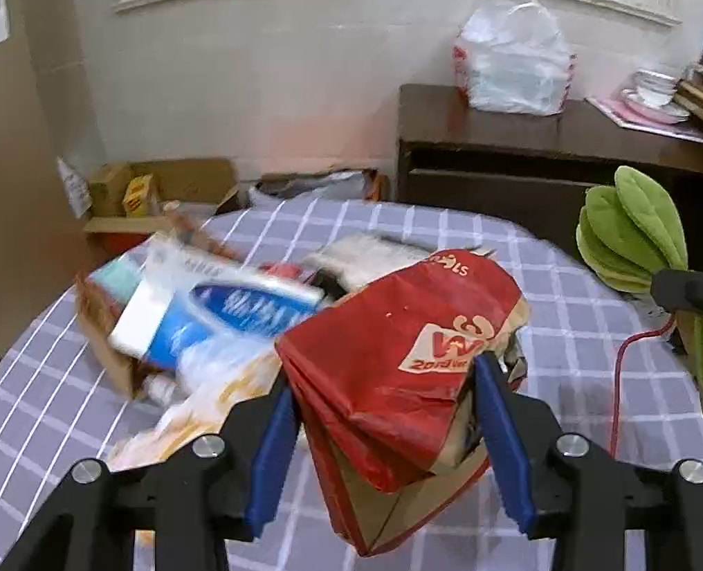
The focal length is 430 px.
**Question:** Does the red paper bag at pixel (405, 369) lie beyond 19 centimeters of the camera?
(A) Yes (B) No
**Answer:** (B) No

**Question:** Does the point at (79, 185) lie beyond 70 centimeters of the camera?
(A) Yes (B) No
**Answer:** (A) Yes

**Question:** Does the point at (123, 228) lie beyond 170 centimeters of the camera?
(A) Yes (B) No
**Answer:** (B) No

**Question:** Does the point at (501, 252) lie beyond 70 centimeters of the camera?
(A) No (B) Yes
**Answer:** (A) No

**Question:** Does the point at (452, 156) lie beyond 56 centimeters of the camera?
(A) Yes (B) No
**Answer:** (A) Yes

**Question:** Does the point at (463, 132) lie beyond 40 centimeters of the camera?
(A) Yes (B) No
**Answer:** (A) Yes

